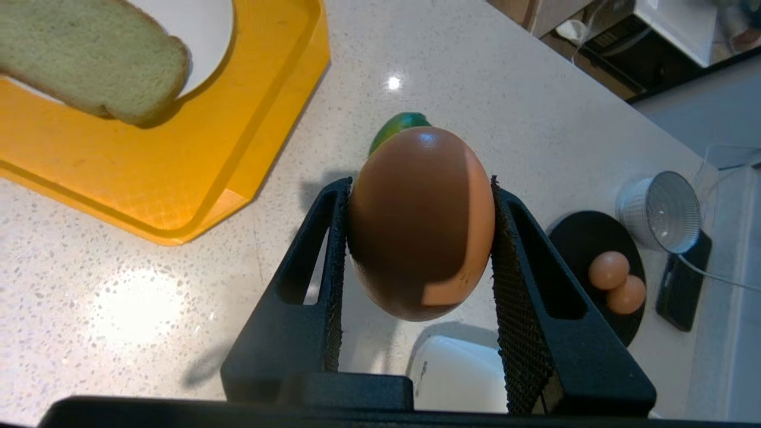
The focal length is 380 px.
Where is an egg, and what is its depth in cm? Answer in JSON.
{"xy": [421, 223], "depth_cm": 9.4}
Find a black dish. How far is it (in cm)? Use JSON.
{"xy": [594, 238], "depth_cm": 52.3}
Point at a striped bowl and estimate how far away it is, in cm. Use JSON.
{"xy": [662, 211], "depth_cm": 54.9}
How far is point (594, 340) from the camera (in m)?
0.07
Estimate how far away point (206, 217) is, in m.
0.34
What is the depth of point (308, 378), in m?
0.06
